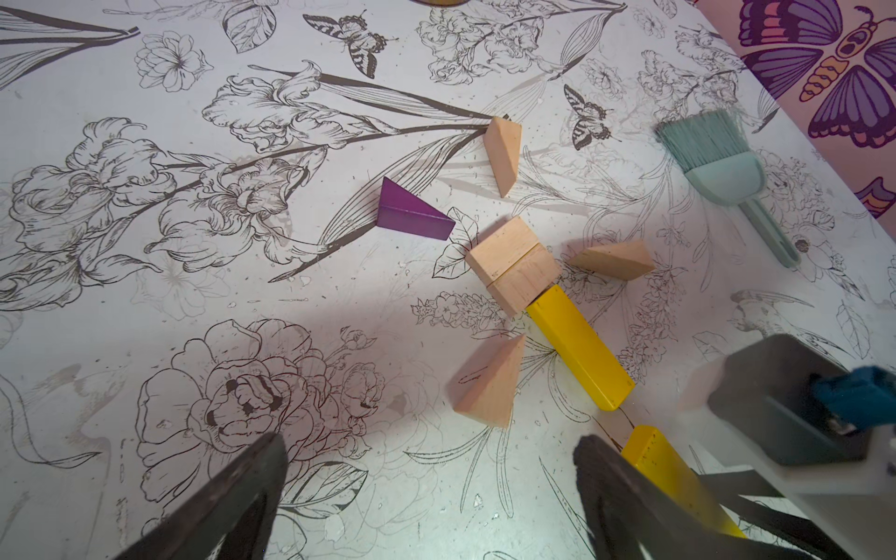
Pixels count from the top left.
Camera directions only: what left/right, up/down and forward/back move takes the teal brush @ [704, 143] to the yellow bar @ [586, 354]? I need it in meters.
left: 0.211, down: 0.205, back: 0.139
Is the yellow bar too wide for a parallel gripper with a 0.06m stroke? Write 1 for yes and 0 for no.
0
